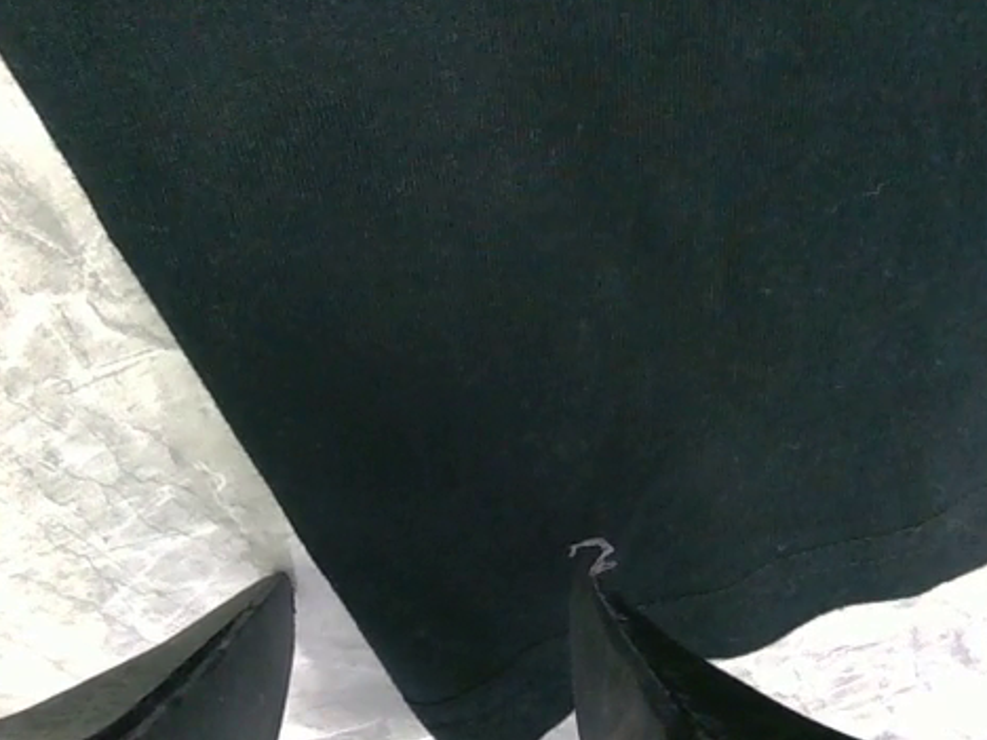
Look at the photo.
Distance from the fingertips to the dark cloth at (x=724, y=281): 7.2 cm.
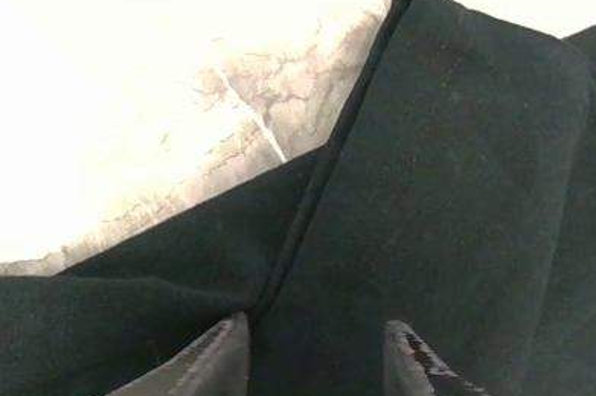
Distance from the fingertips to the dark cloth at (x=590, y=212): 9.7 cm.
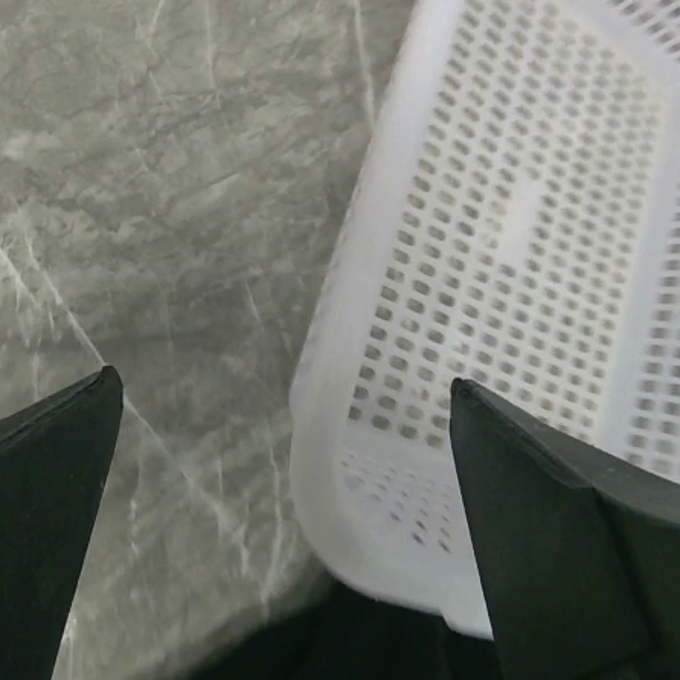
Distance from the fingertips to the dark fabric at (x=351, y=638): 16.2 cm.
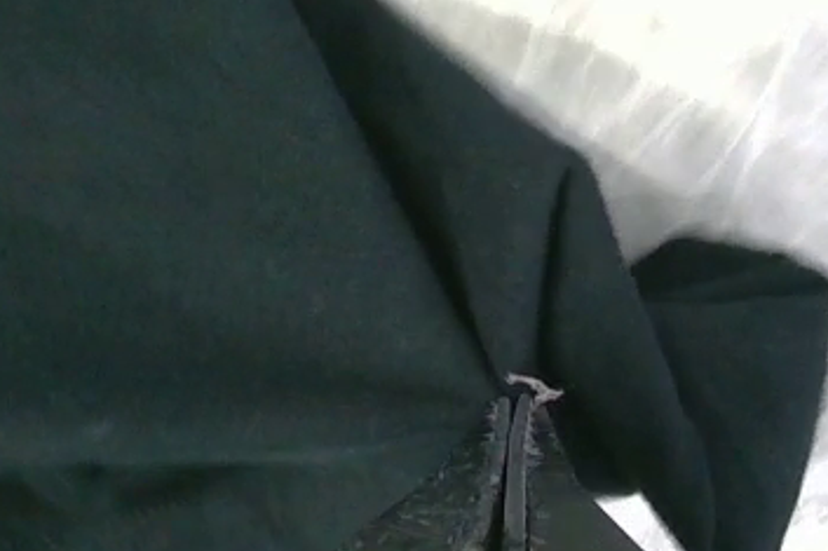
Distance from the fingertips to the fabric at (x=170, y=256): 8.9 cm.
